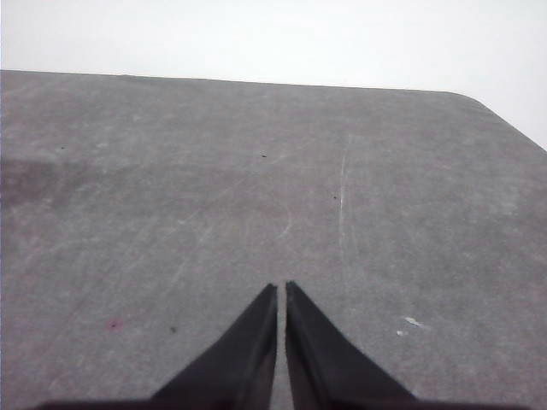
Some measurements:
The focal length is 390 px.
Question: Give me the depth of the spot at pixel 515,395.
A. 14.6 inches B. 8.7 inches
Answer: B

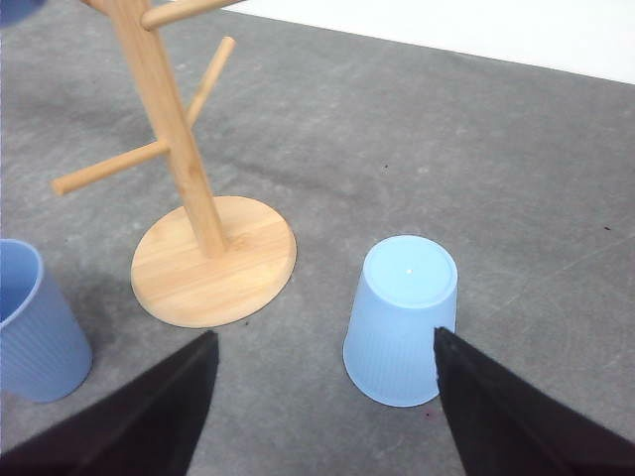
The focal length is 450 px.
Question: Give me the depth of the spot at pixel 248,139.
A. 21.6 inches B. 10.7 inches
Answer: A

